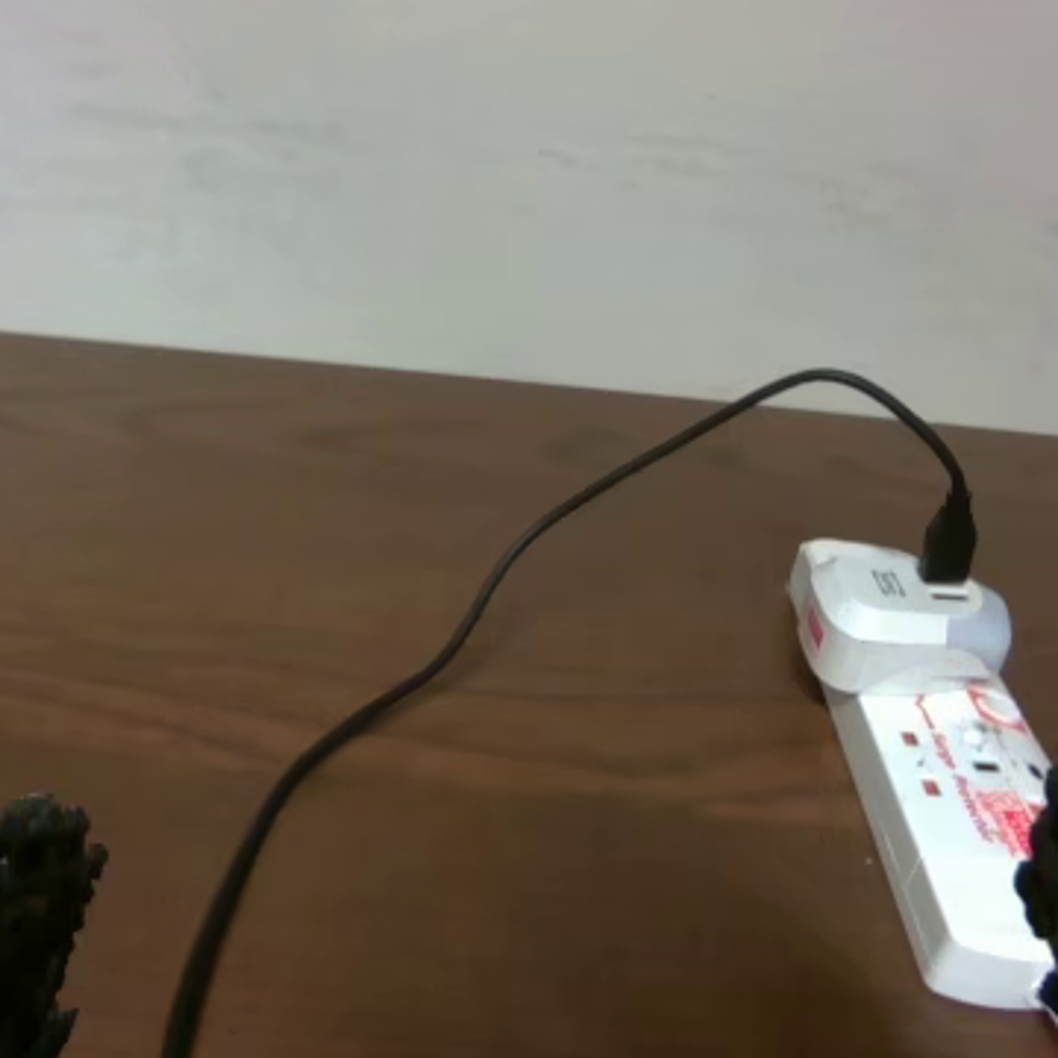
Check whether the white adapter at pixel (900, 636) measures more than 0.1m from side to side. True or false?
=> false
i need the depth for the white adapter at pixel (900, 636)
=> roughly 32.7cm
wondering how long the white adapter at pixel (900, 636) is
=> roughly 15.6cm
